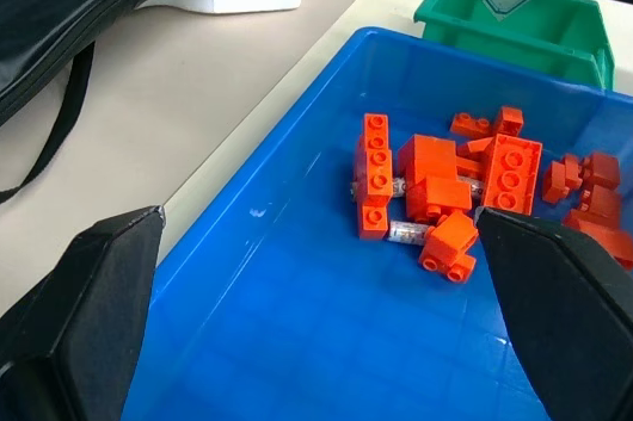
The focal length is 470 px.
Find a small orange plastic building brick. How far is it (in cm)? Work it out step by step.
Position in the image: (512, 165)
Opposite edges: (486, 169), (536, 178)
Apparent span = sqrt((536 - 486)^2 + (178 - 169)^2) = 51 px
Physical span: about 3.4 cm
Depth = focal length * physical span / apparent span = 470 * 3.4 / 51 = 31.3 cm
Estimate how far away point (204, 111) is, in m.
0.38
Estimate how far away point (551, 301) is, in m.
0.07
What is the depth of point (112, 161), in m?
0.33
